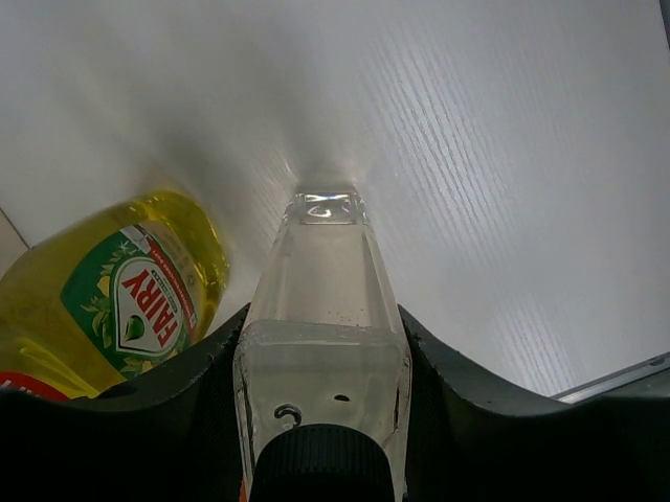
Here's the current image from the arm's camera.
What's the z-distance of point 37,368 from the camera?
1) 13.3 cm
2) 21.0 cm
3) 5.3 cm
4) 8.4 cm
1)

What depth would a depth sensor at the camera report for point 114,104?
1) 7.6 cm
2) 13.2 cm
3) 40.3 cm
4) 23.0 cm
4)

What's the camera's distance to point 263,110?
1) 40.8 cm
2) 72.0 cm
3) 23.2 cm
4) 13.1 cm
3)

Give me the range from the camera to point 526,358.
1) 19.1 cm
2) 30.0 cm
2)

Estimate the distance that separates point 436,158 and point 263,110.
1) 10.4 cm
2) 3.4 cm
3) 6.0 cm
1)

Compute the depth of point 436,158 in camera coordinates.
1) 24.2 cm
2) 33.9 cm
1)

